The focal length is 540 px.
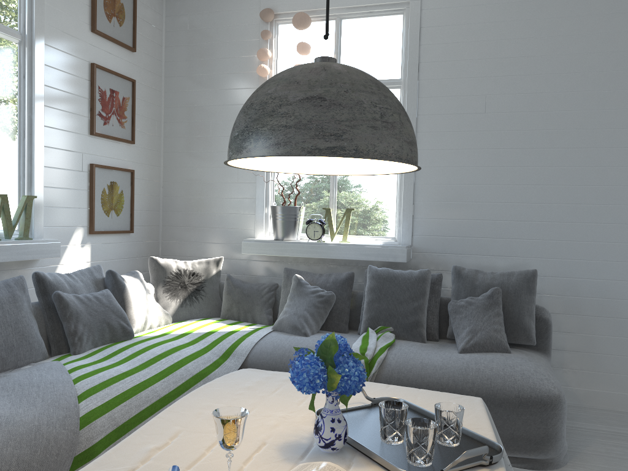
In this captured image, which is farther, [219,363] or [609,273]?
[609,273]

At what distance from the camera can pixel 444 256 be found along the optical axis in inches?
184

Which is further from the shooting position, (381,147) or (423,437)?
(423,437)

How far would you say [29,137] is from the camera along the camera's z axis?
3.89 metres

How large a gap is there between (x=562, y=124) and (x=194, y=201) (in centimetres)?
337

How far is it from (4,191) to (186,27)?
251 cm

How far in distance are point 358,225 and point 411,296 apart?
1.05 meters

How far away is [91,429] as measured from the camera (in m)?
2.50

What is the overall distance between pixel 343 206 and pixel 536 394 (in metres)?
2.40

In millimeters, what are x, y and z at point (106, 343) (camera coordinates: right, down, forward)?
(-1386, 653, 3631)

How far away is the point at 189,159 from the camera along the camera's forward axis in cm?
536

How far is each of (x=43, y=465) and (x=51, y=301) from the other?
1.48 metres

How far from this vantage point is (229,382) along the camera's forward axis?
2.33m

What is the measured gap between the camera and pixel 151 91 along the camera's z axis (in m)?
5.23

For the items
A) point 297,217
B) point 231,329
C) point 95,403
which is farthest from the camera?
point 297,217

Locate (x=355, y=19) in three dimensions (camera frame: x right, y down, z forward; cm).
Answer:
(37, -203, 489)

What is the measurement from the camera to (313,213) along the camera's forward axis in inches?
200

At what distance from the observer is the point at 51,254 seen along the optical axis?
3895 millimetres

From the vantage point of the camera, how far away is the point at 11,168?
3816 millimetres

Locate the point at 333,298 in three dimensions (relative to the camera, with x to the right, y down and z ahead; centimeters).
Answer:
(16, 42, 435)

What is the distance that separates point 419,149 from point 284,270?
1.56 m

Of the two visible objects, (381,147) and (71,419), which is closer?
(381,147)

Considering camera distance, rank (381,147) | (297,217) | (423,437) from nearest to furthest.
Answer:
(381,147), (423,437), (297,217)
